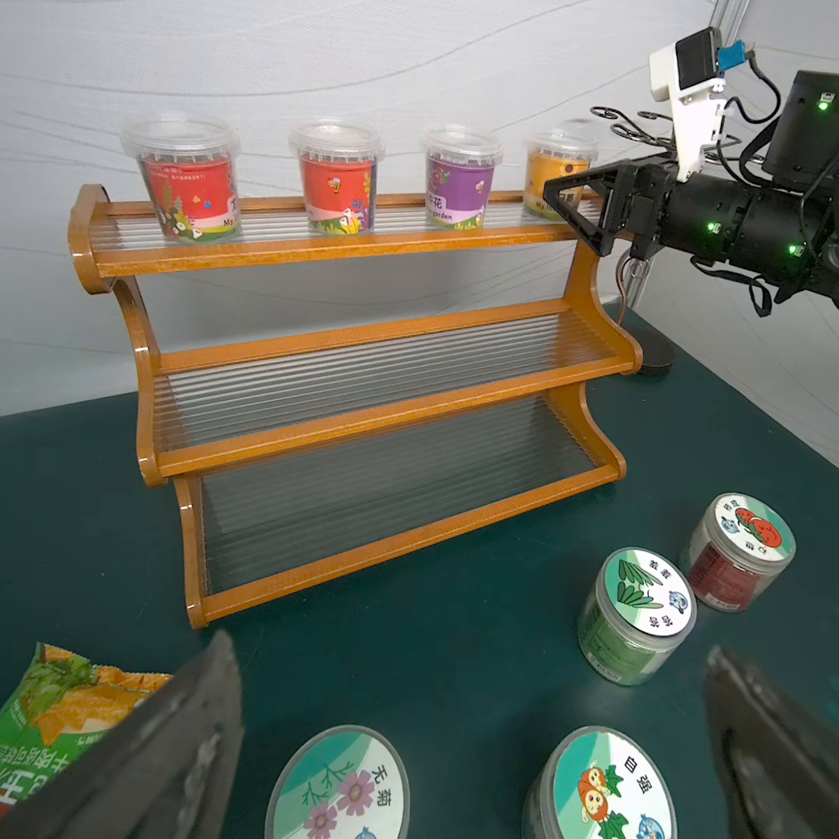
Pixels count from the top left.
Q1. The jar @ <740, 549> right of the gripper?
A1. yes

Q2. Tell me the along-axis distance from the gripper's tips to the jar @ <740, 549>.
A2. Roughly 28.3 centimetres.

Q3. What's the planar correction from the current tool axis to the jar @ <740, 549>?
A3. Right by 25.7 centimetres, down by 23.2 centimetres.

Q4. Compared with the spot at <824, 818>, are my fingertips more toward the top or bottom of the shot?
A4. Top.

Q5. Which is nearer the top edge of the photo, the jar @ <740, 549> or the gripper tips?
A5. The jar @ <740, 549>.

